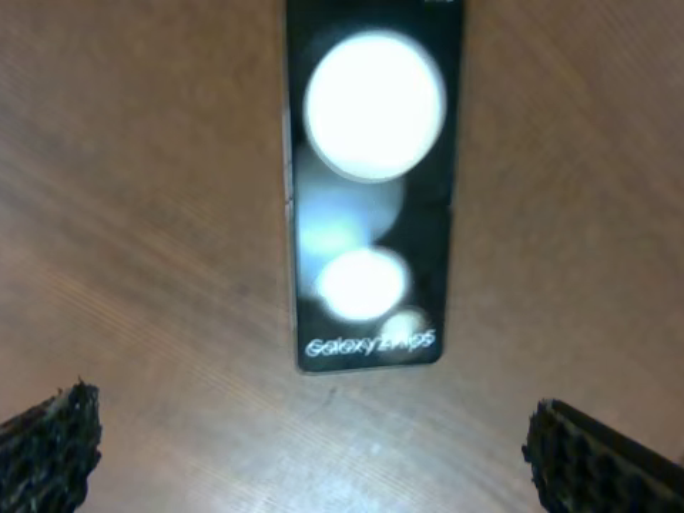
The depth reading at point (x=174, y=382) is 21.1 centimetres.
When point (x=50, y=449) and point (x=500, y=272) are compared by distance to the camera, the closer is point (x=50, y=449).
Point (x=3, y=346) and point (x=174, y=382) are 7.4 centimetres apart.
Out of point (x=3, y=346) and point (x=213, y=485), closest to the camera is point (x=3, y=346).
